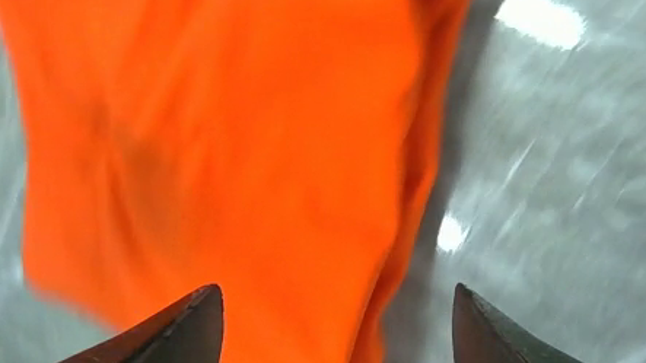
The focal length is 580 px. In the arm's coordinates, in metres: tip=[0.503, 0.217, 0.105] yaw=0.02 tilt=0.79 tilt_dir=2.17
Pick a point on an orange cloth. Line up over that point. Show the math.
Orange cloth: pixel (232, 79)
Going straight down, the gripper lands at: (451, 231)
Gap right in the image ≈ -0.088 m
Gap up in the image ≈ 0.058 m
Image right, in the arm's axes = (cos(yaw), sin(yaw)) = (cos(0.02), sin(0.02)) = (1.000, 0.020)
Image up, in the arm's axes = (-sin(yaw), cos(yaw)) = (-0.020, 1.000)
Move = gap right * image right + gap up * image up = -0.088 * (1.000, 0.020) + 0.058 * (-0.020, 1.000) = (-0.089, 0.056) m
Goal = tip + move = (0.503, 0.217) + (-0.089, 0.056) = (0.414, 0.273) m
Length of the move = sqrt((-0.089)^2 + 0.056^2) = 0.105 m
Lined up before moving (within 0.02 m)? 0.105 >= 0.02, so no
